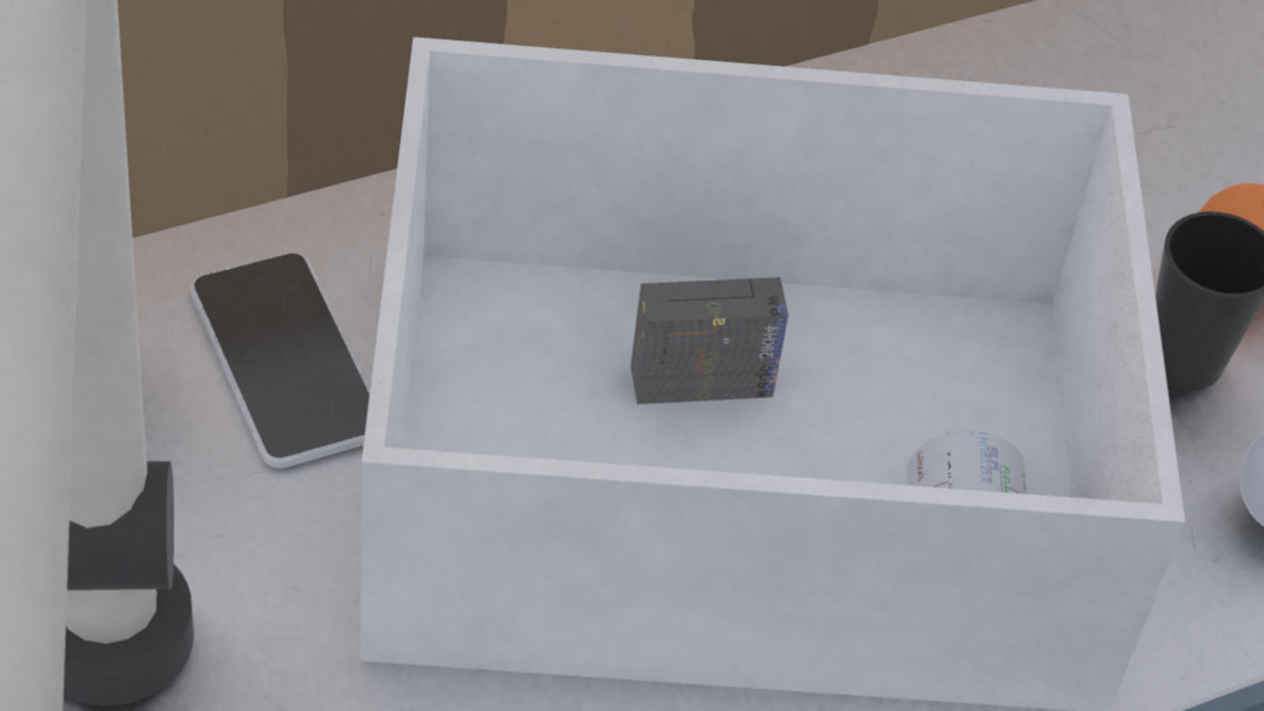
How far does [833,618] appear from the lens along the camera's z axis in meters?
1.367

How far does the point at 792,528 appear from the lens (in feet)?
4.297

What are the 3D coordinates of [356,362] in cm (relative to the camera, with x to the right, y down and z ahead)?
(-15.8, 0.4, 153.2)

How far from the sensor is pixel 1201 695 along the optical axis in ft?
4.717

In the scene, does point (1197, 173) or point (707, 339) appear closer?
point (707, 339)

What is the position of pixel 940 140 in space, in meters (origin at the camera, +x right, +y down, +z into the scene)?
(0.175, -0.122, 1.510)

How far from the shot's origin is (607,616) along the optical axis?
1371mm

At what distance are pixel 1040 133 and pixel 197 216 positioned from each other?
0.794 metres

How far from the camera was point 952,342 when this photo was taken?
1.585 m

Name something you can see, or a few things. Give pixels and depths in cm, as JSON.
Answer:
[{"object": "cup", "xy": [1202, 312], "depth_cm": 151.8}, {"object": "box", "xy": [708, 340], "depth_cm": 149.8}]

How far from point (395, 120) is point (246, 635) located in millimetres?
742

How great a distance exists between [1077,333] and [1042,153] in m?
0.106

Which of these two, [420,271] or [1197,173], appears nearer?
[420,271]

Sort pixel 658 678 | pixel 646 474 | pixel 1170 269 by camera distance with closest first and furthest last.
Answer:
pixel 646 474
pixel 658 678
pixel 1170 269

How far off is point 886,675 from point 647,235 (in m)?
0.320

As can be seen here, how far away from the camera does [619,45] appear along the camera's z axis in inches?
83.63

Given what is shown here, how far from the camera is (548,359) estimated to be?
1551 millimetres

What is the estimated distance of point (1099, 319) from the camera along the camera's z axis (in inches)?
58.16
